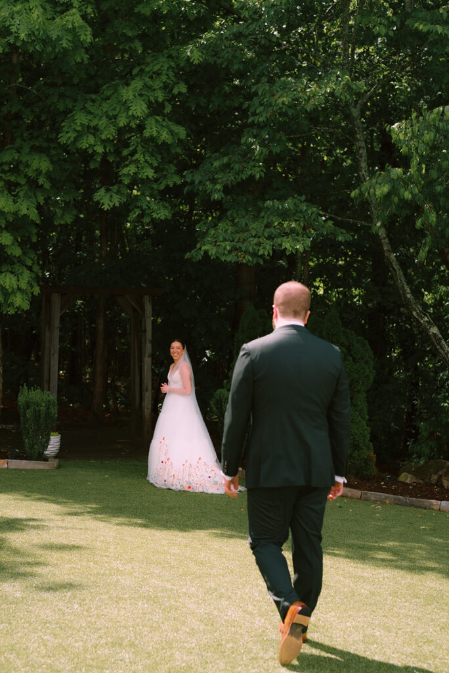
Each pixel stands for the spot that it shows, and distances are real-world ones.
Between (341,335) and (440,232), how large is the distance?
319 cm

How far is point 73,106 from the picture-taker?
11523mm

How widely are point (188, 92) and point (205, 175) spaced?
81.3 inches

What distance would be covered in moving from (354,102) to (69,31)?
14.7 ft

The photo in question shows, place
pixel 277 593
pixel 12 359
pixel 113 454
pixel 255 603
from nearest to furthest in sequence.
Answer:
pixel 277 593
pixel 255 603
pixel 113 454
pixel 12 359

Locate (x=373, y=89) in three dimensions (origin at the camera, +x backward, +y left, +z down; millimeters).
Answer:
(-11312, -2282, -3793)

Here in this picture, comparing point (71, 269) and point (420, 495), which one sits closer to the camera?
point (420, 495)

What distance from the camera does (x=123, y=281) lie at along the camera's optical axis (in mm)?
17219

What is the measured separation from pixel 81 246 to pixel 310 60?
11.8 metres

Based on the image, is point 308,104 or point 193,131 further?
point 193,131

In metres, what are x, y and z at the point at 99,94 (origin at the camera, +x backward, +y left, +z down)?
(-11.62, 1.97, -3.82)

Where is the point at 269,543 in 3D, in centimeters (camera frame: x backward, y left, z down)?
(-392, -24, 110)

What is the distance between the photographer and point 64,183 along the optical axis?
12.2 m

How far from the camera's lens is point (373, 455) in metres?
12.1

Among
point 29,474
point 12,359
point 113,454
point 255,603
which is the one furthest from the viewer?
point 12,359

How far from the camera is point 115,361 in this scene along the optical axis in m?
23.2

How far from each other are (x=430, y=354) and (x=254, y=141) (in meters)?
5.75

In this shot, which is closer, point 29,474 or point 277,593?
point 277,593

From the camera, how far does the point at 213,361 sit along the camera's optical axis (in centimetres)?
1762

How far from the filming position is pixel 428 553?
23.4ft

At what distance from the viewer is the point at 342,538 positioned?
7.53 m

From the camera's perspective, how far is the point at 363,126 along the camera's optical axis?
46.6 feet

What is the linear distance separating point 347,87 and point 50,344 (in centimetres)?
711
